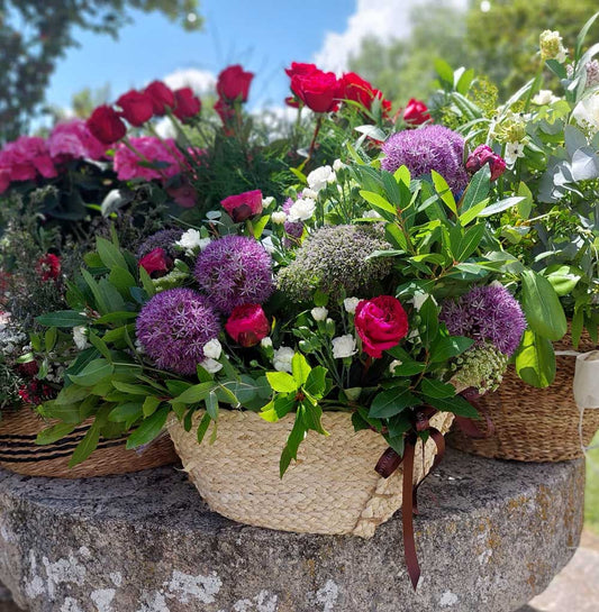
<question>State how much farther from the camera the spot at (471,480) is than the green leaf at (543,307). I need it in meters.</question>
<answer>0.34</answer>
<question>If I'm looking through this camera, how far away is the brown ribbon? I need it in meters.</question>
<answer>1.30</answer>
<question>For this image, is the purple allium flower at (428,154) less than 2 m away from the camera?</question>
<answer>yes</answer>
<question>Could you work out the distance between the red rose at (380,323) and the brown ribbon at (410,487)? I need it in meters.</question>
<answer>0.26</answer>
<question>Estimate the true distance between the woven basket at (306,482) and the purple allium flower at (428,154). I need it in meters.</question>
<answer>0.43</answer>
